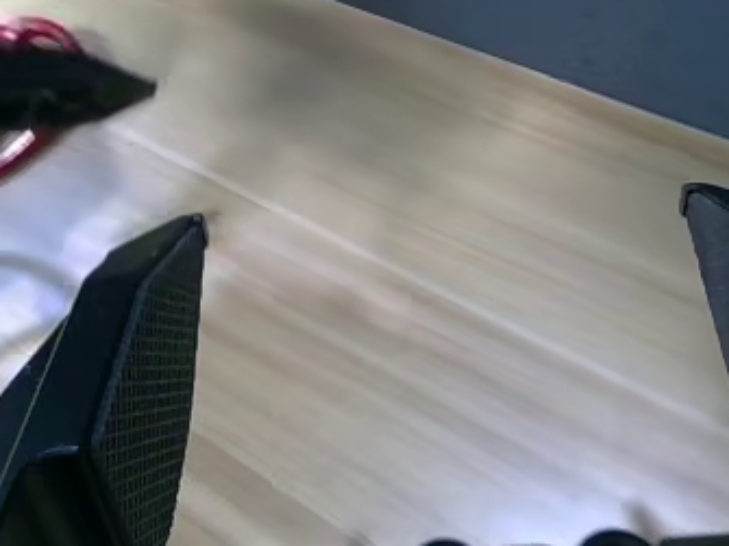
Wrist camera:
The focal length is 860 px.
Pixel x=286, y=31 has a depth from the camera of 35.3 cm.
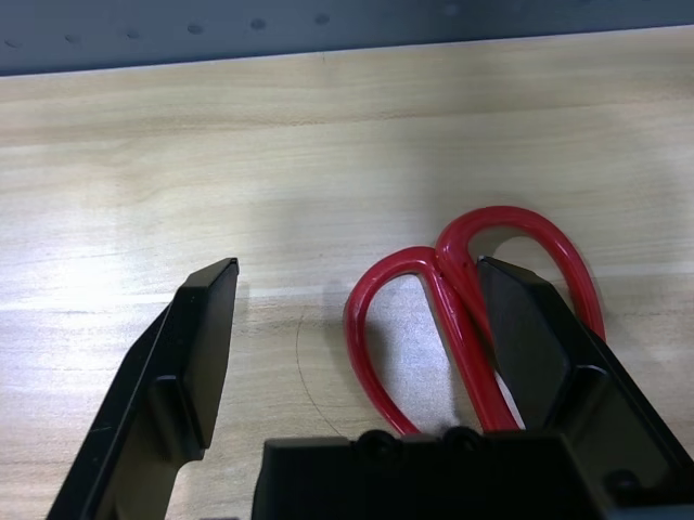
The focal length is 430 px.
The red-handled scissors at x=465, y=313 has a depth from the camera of 16.4 cm.
